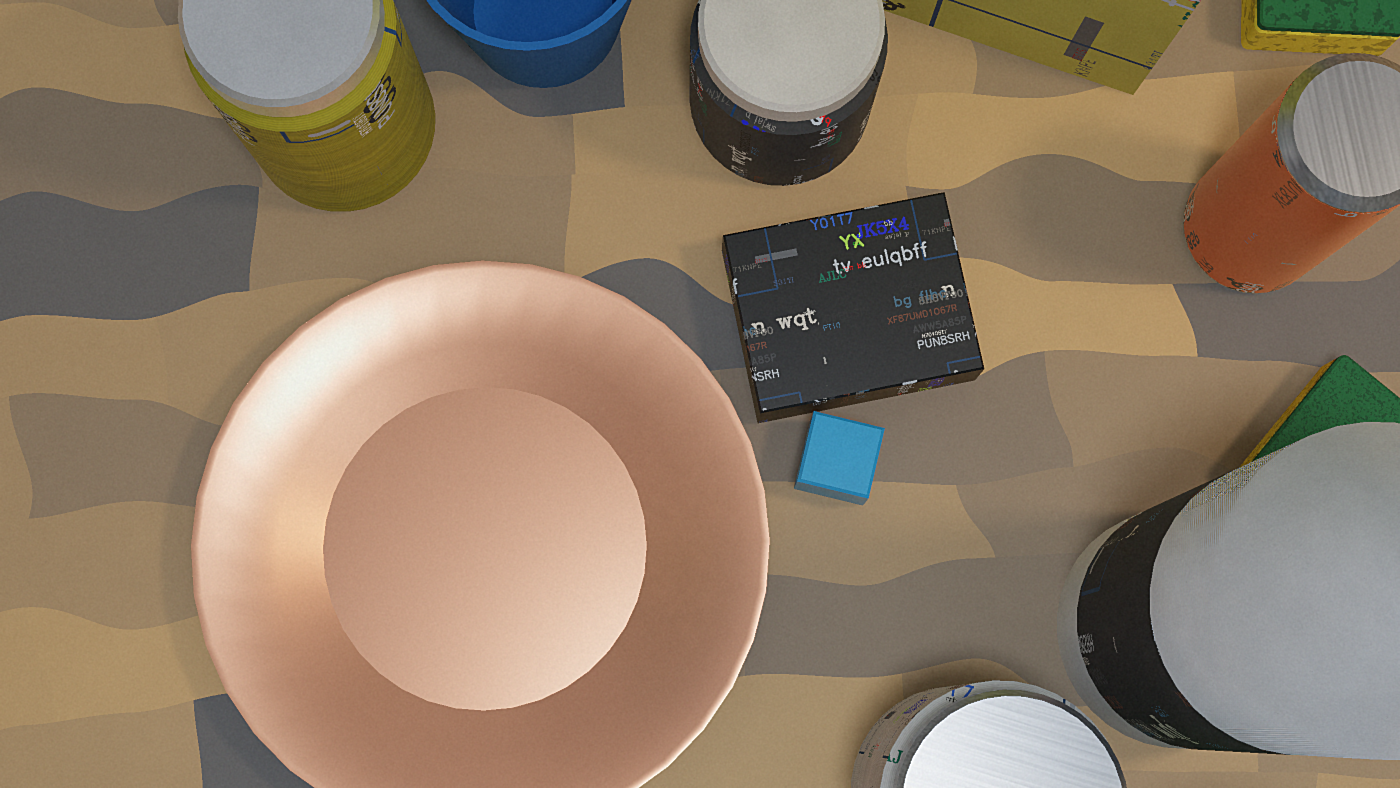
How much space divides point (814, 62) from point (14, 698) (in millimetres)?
373

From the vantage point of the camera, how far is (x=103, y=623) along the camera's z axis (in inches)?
29.93

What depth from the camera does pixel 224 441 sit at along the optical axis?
0.751m

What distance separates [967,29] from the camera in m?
0.788

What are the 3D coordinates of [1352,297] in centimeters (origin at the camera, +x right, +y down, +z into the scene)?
(24.9, -3.7, 78.3)

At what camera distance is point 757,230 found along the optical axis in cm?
75.8

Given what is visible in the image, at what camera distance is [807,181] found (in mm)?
782

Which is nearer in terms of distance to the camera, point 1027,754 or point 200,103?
point 1027,754

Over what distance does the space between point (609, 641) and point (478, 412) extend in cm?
9.9

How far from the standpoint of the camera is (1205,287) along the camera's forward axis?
0.783 metres

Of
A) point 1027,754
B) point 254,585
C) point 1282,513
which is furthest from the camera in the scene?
point 254,585

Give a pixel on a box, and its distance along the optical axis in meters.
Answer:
[851, 307], 0.753 meters

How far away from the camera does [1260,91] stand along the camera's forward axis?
796 millimetres

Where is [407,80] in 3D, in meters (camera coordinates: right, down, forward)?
(-0.102, -0.109, 0.712)

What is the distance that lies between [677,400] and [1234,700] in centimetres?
26.8

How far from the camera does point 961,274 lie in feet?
2.479

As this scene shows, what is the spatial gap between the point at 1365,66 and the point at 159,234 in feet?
1.447

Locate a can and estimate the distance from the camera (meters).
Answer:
(1301, 177), 0.655 meters

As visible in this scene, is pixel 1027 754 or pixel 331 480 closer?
pixel 1027 754
